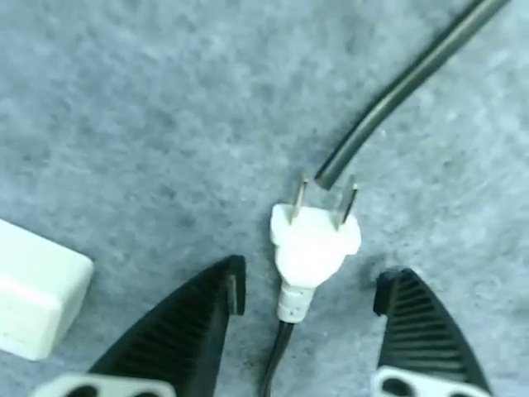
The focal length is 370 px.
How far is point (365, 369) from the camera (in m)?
0.136
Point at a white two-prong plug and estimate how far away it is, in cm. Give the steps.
Position in the image: (312, 239)
Endpoints: (275, 253), (358, 246)
Size in pixels = sqrt((358 - 275)^2 + (253 - 246)^2) = 83 px
True size: about 2.2 cm
Distance from the camera = focal length * true size / size in pixels = 370 * 2.2 / 83 = 9.8 cm
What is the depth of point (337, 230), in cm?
10.0
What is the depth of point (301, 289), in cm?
10.8
